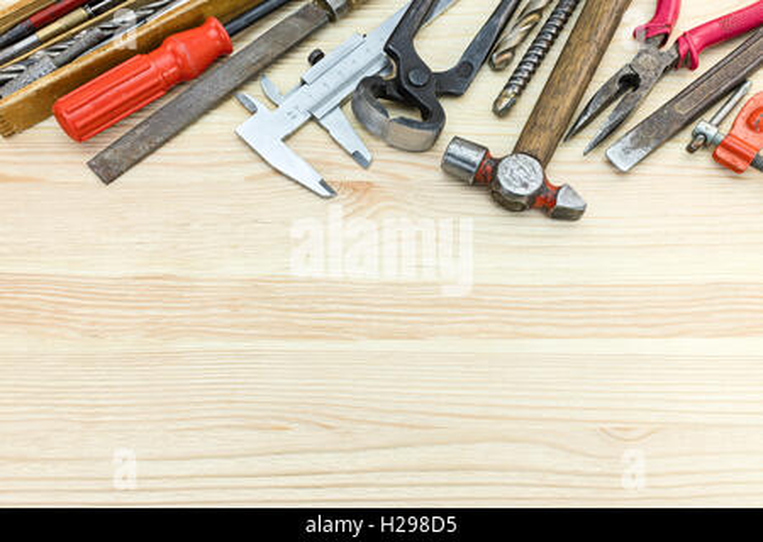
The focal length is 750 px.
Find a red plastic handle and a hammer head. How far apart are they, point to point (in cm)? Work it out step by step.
Red plastic handle: pixel (141, 80), depth ≈ 44.2 cm
Hammer head: pixel (512, 180), depth ≈ 41.9 cm
Difference in the image plane ≈ 22.4 cm
Depth difference = 44.2 - 41.9 = 2.3 cm
Total distance = sqrt(difference in the image plane^2 + depth difference^2) = sqrt(22.4^2 + 2.3^2) = 22.5 cm
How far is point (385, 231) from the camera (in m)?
0.44
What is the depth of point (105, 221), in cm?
43.5
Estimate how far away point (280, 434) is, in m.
0.40
